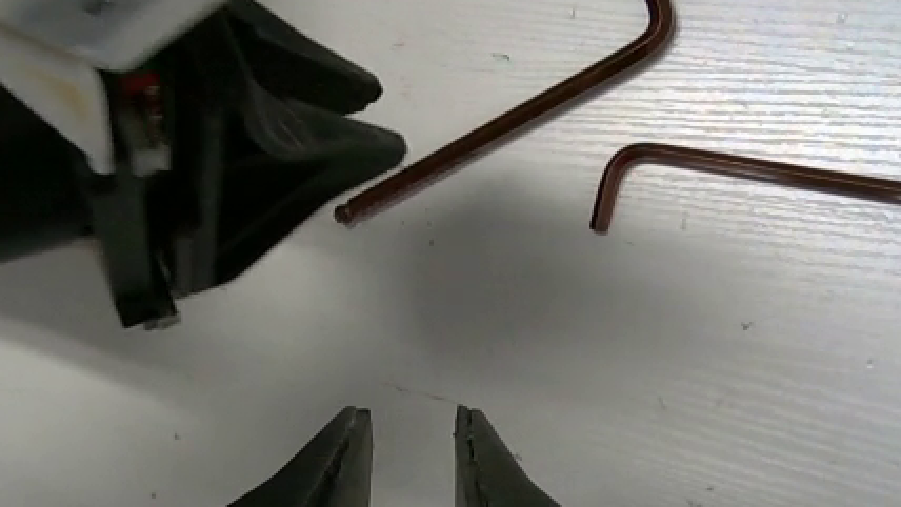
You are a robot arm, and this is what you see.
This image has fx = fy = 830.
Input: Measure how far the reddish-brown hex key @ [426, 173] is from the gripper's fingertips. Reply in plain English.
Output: Right now, the reddish-brown hex key @ [426, 173] is 20.8 centimetres from the gripper tips.
